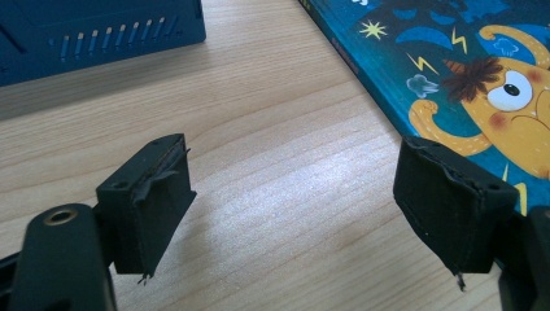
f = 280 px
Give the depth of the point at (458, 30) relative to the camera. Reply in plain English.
The distance between the camera and the point at (458, 30) comes out to 17.7cm.
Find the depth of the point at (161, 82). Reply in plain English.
The z-distance from the camera to the point at (161, 82) is 15.0cm.
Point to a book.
(468, 78)
